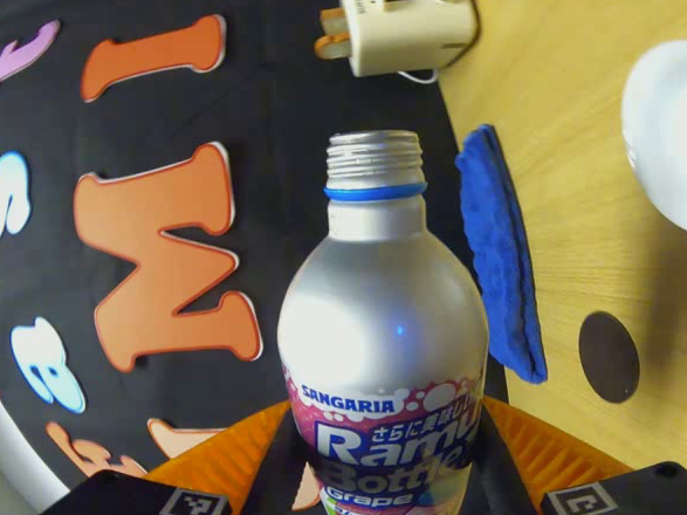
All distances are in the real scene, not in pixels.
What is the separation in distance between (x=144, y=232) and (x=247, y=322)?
22.5 centimetres

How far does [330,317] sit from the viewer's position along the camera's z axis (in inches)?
3.61

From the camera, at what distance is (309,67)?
1.721 feet

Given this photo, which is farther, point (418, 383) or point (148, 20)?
point (148, 20)

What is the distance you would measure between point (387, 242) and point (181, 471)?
0.10 meters

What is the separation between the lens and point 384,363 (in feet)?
0.28

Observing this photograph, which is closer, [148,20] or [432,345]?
[432,345]

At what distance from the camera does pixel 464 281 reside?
0.10 meters

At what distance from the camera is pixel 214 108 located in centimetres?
51.8

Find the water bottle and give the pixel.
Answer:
(382,334)

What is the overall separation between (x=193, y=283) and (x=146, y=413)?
0.28 metres

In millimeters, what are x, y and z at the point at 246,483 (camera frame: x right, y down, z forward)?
(-28, 71, 83)

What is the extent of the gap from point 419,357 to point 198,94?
1.946 feet

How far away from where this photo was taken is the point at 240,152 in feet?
1.71

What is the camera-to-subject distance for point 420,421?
3.55 inches

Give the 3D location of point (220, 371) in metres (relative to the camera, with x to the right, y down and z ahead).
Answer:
(-0.187, 0.193, 0.518)

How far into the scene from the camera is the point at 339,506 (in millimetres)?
110
